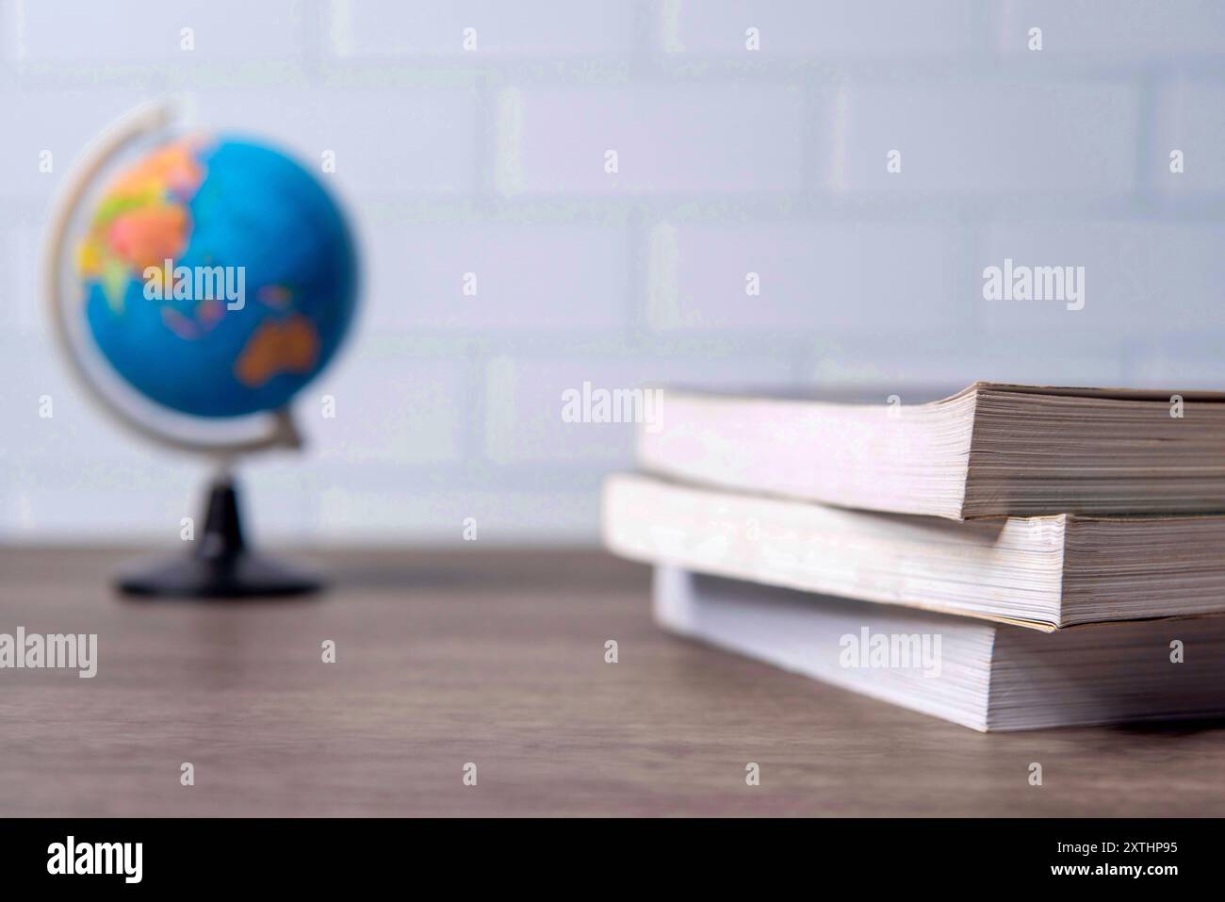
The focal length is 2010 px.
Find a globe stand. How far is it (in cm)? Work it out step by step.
Pixel: (219, 563)
Endpoints: (118, 580), (318, 580)
Size in the image = 318 - 118 = 200 px
Physical size ≈ 8.5 cm
Depth = focal length · physical size / size in the image = 2010 · 8.5 / 200 = 85.4 cm
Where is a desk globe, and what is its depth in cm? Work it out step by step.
Pixel: (201, 313)
Endpoints: (168, 106), (234, 596)
Size in the image = √((234 - 168)² + (596 - 106)²) = 494 px
Physical size ≈ 20.4 cm
Depth = focal length · physical size / size in the image = 2010 · 20.4 / 494 = 83.0 cm
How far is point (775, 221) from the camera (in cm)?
108.2
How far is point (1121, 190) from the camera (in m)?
1.092
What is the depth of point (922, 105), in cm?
108.0
